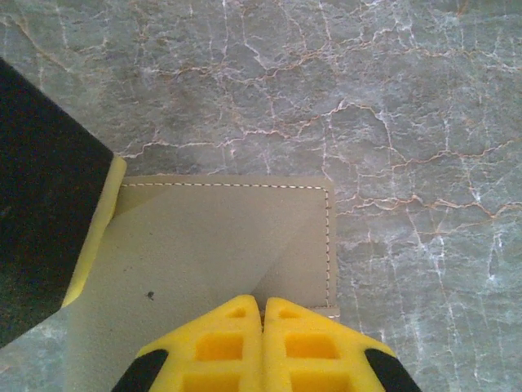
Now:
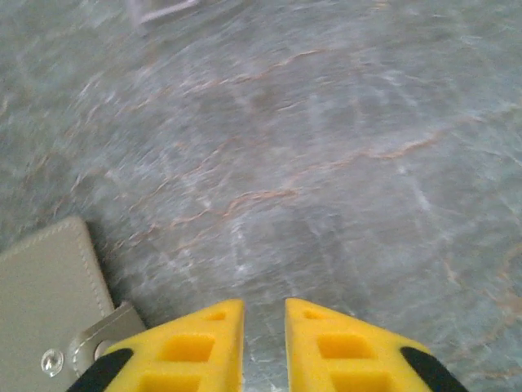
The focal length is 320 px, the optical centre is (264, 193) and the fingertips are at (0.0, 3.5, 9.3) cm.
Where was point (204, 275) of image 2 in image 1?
[452, 271]
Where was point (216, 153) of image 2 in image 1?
[502, 148]
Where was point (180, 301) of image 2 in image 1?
[419, 291]
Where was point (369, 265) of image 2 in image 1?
out of view
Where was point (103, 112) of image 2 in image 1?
[393, 40]
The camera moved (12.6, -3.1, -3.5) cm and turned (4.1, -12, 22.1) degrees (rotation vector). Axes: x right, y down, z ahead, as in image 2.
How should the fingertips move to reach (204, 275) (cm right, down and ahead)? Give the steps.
Match in image 1: (452, 271)
Lens distortion: small
Corrected for the turn = (452, 271) rotated by (-4.1, 12, -22.1) degrees = (584, 205)
Parallax in x = 584 - 204 = 380 px
Pixels from centre = 584 - 264 = 320 px
Depth = (focal length * move right - pixels from centre * move ahead) / parallax = (320 * 12.6 - 320 * (-3.5)) / 380 = (4032 - (-1120)) / 380 = 5152 / 380 = 13.6 cm
Right of the camera = (x - centre x) * depth / focal length = (204 - 264) * 13.6 / 320 = -2.5 cm
Down from the camera = (y - centre y) * depth / focal length = (275 - 193) * 13.6 / 320 = 3.5 cm
From the fingertips = (right, down, depth) - fingertips = (-2.5, 3.5, 13.6) - (0.0, 3.5, 9.3) = (-2.5, 0.0, 4.3) cm
Is that point where the fingertips would close? no
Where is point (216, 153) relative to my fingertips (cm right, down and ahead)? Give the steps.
Match in image 1: (502, 148)
Lens distortion: small
Corrected for the turn = (502, 148) rotated by (-4.1, 12, -22.1) degrees = (579, 49)
Parallax in x = 579 - 216 = 363 px
Pixels from centre = 579 - 264 = 315 px
Depth = (focal length * move right - pixels from centre * move ahead) / parallax = (320 * 12.6 - 315 * (-3.5)) / 363 = (4032 - (-1102.5)) / 363 = 5134.5 / 363 = 14.1 cm
Right of the camera = (x - centre x) * depth / focal length = (216 - 264) * 14.1 / 320 = -2.1 cm
Down from the camera = (y - centre y) * depth / focal length = (153 - 193) * 14.1 / 320 = -1.8 cm
From the fingertips = (right, down, depth) - fingertips = (-2.1, -1.8, 14.1) - (0.0, 3.5, 9.3) = (-2.1, -5.3, 4.8) cm
Is that point where the fingertips would close? no
